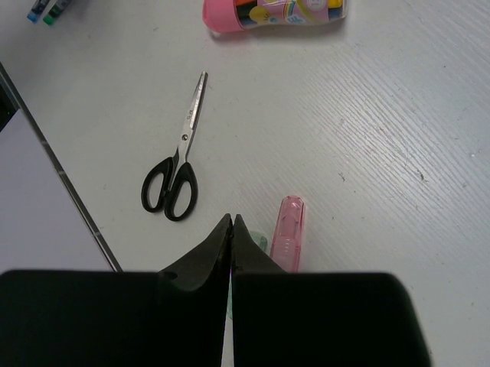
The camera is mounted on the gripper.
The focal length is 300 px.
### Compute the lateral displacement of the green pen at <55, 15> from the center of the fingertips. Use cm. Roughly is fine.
25 cm to the left

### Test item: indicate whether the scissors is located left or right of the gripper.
Left

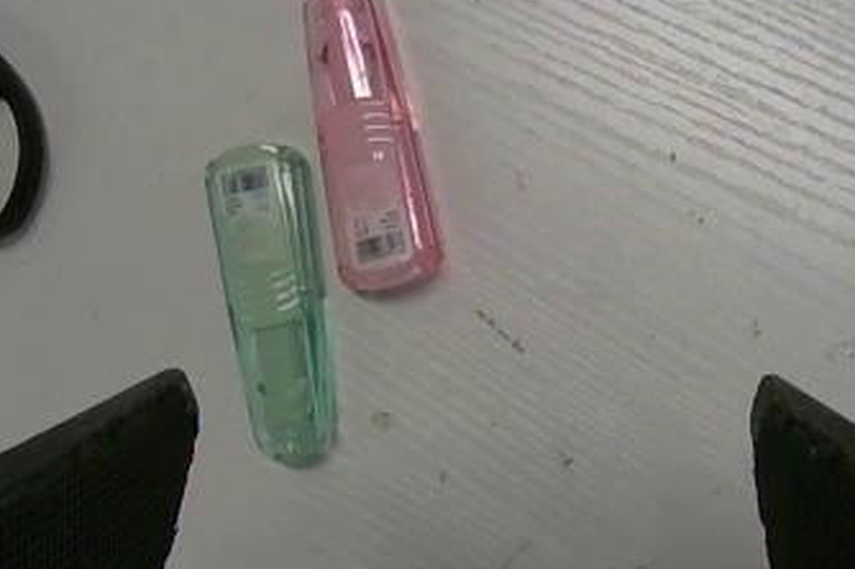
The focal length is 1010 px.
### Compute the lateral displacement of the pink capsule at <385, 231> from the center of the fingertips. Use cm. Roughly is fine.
3 cm to the left

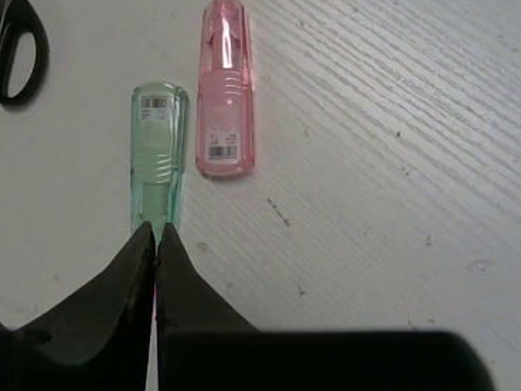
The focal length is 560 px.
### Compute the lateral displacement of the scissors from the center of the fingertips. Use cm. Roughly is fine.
9 cm to the left

